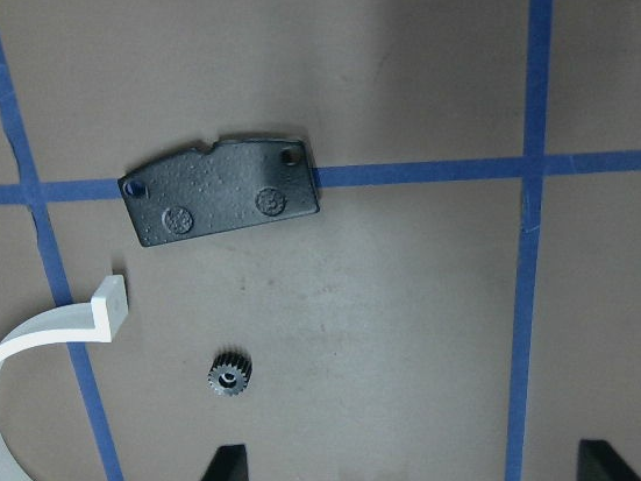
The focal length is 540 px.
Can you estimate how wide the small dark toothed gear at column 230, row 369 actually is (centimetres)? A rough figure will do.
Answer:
2 centimetres
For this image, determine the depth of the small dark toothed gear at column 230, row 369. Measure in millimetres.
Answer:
288 millimetres
